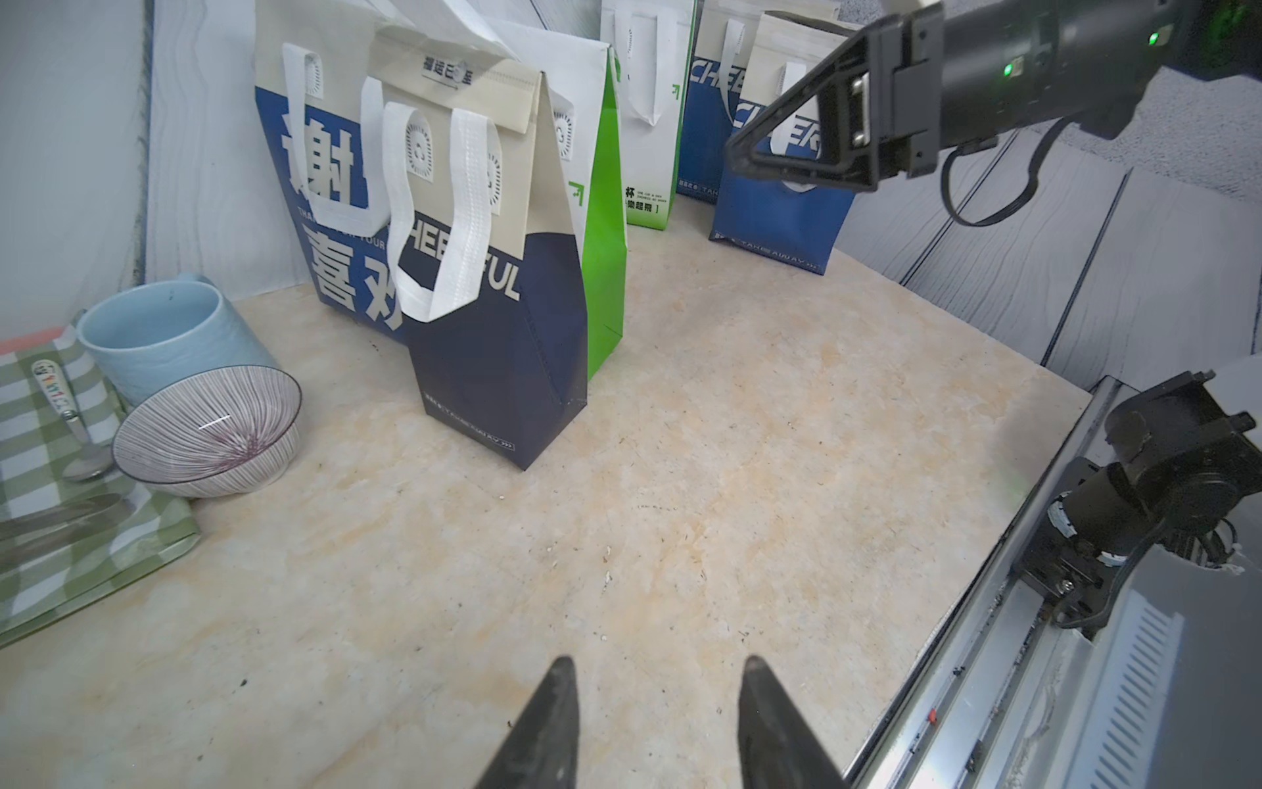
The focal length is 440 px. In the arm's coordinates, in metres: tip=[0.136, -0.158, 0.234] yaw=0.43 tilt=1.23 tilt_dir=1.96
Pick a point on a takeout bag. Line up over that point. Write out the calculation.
Takeout bag: pixel (480, 237)
Where the gripper would land: (595, 787)
Error right in the picture ≈ -0.095 m
Error up in the picture ≈ 0.224 m
Picture right, in the arm's axes = (cos(yaw), sin(yaw)) = (cos(0.43), sin(0.43)) = (0.909, 0.417)
Picture up, in the arm's axes = (-sin(yaw), cos(yaw)) = (-0.417, 0.909)
Move = error right × picture right + error up × picture up = -0.095 × (0.909, 0.417) + 0.224 × (-0.417, 0.909) = (-0.180, 0.164) m
Target = tip + move = (0.136, -0.158) + (-0.180, 0.164) = (-0.044, 0.006) m
Length of the move = √((-0.180)² + 0.164²) = 0.244 m
Lined up to begin with (within 0.02 m)? 0.244 ≥ 0.02, so no
